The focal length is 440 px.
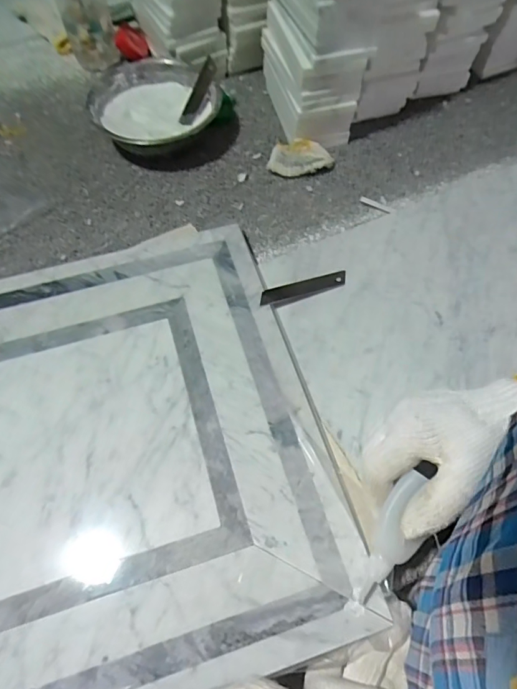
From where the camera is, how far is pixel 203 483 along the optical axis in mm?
363

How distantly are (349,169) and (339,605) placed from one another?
19.40 inches

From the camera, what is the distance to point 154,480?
36.6 centimetres

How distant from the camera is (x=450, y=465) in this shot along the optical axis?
293 millimetres

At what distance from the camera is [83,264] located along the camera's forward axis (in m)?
0.47

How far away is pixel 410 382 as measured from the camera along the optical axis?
1.377ft

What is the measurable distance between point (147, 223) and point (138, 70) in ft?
0.80

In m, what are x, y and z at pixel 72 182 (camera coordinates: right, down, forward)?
(-0.239, -0.209, 0.570)

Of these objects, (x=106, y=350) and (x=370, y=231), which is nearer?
(x=106, y=350)

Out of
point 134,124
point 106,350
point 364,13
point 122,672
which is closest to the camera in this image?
point 122,672

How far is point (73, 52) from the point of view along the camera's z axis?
27.53 inches

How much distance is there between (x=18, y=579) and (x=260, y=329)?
0.917 ft

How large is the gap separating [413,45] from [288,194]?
0.25m

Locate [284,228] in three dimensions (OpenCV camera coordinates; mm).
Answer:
(31, -137, 527)

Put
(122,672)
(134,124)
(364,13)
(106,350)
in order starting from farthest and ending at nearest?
1. (134,124)
2. (364,13)
3. (106,350)
4. (122,672)

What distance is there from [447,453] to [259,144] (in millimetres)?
477

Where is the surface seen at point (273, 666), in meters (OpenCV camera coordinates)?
(0.010, 0.221, 0.304)

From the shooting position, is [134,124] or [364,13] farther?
[134,124]

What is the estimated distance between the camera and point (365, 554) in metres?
0.34

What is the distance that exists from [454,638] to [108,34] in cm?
83.1

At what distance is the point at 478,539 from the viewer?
0.22 meters

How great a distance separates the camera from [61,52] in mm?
713

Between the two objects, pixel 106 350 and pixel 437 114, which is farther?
pixel 437 114
